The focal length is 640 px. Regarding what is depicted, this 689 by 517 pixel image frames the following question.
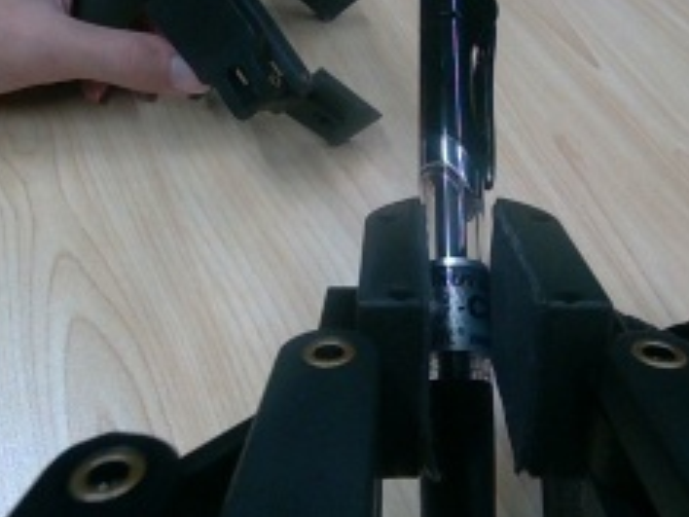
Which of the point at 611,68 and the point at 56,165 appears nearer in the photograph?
the point at 56,165

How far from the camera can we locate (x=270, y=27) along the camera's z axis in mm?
235

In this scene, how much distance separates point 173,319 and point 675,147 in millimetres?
250

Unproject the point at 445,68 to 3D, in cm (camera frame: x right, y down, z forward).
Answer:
(2.2, -4.1, 13.5)

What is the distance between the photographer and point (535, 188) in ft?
0.927

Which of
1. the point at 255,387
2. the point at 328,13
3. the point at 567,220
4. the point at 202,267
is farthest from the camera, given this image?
the point at 328,13

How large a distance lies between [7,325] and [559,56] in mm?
287

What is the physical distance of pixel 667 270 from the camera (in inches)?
10.41

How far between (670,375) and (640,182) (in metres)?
0.252

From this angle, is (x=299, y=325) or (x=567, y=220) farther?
(x=567, y=220)

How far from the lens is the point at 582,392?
7.6cm

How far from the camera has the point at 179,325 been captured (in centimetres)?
23.5

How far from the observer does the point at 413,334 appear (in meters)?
0.077

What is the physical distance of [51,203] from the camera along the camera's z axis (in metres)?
0.258

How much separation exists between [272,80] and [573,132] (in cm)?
16.0

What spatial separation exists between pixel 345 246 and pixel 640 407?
0.199m

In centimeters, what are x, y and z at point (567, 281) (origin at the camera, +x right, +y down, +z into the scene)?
(2.8, 0.3, 7.7)

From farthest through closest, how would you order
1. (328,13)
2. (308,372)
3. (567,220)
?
(328,13), (567,220), (308,372)

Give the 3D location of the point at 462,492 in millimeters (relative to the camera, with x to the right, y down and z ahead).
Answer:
(17, 32, 88)

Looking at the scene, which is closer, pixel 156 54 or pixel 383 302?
pixel 383 302

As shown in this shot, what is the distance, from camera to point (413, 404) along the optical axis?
3.11 inches

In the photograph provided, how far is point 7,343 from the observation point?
0.747 ft

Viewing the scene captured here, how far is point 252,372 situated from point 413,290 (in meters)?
0.158
